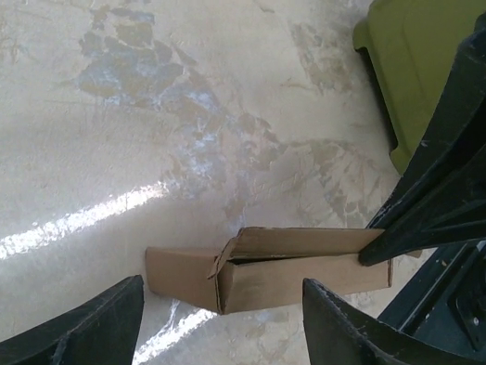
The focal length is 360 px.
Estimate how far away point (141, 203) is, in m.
0.23
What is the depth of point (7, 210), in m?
0.19
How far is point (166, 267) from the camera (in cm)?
20.0
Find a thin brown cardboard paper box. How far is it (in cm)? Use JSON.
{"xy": [257, 273], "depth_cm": 16.3}
